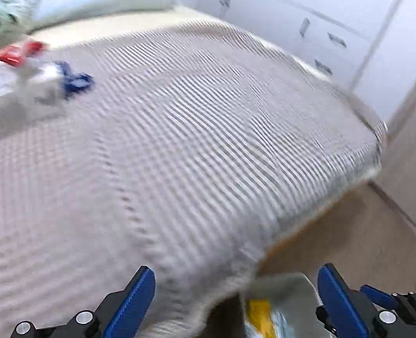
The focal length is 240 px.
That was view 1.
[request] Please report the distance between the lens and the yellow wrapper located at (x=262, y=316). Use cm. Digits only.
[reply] 54.0
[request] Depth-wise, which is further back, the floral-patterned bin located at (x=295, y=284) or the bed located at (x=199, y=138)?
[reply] floral-patterned bin
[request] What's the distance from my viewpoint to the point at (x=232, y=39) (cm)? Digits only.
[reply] 87.5
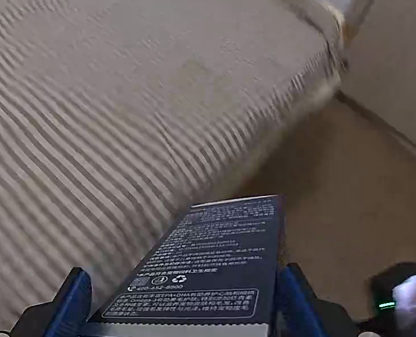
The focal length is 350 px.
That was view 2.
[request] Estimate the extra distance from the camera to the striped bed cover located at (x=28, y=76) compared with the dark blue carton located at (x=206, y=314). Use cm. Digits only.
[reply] 25.6
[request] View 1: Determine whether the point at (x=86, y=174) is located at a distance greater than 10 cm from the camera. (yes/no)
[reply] Yes.
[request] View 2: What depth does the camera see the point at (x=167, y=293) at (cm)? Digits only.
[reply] 10.9
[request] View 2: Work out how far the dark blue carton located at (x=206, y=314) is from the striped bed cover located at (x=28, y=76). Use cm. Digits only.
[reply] 35.6
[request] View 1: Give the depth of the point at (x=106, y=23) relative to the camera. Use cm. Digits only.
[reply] 89.0
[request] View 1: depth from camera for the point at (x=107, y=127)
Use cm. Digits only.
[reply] 32.9
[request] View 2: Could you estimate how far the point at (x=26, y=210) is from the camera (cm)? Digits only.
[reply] 24.9
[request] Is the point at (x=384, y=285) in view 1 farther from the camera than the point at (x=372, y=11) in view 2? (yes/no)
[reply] No.
